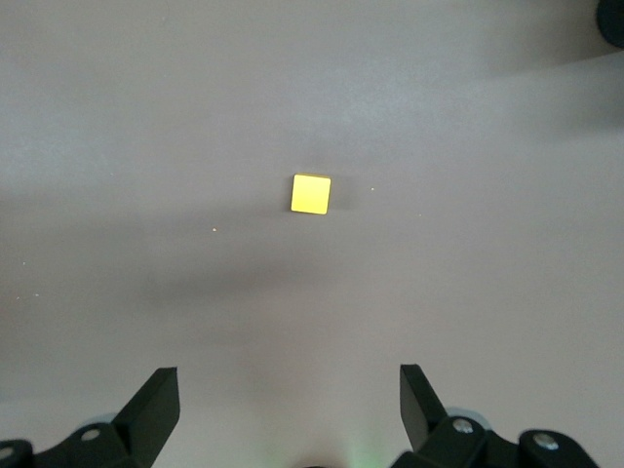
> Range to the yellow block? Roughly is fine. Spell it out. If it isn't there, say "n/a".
Twenty inches.
